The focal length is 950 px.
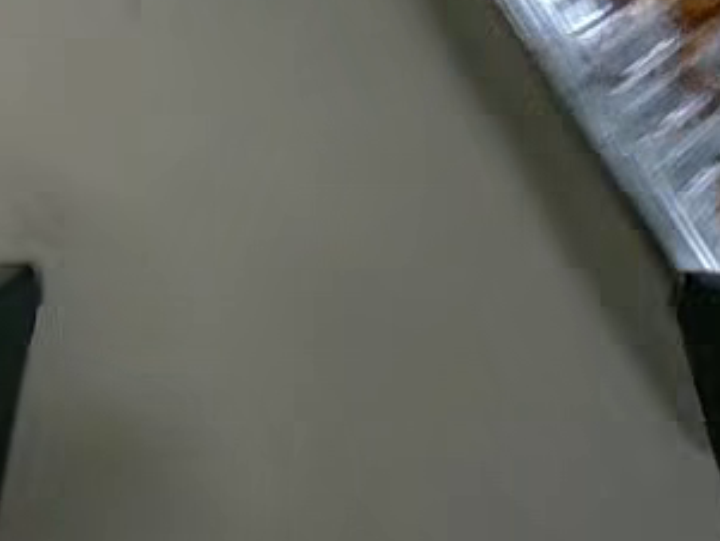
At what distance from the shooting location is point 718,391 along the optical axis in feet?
0.31

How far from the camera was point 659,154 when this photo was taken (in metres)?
0.20

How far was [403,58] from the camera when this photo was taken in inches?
6.74

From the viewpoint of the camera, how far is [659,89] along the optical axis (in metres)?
0.21

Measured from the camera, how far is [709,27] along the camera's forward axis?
0.23m

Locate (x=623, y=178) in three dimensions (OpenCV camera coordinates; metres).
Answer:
(0.052, -0.019, 0.192)

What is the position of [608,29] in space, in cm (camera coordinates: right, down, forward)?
(5.4, -5.2, 20.6)

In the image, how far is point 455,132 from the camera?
0.17 m

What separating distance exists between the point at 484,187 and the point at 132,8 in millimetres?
71

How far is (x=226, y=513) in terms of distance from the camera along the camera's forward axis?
0.12m

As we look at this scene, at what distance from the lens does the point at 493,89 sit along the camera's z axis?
182 mm

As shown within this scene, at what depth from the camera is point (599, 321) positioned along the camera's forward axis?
0.18 m

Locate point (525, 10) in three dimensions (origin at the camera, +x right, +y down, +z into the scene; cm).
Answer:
(3.2, -5.1, 18.6)
